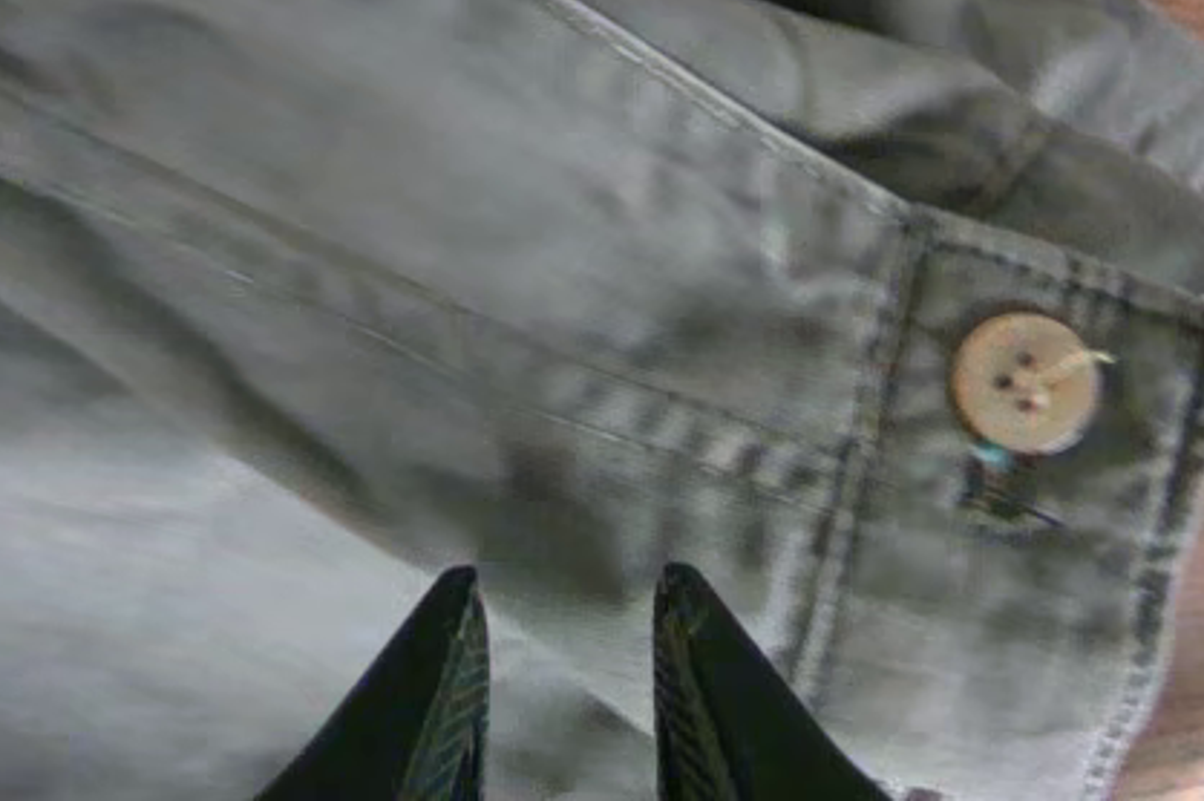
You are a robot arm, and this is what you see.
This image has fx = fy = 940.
Placing a thin print of this photo face up on a lightbox and looking down, which side would the grey cloth at (x=105, y=240) appear on: right or left?
left
If a spotlight crossed the photo starting at the left edge, would it light the grey cloth at (x=105, y=240) after or before lighting the centre?
before
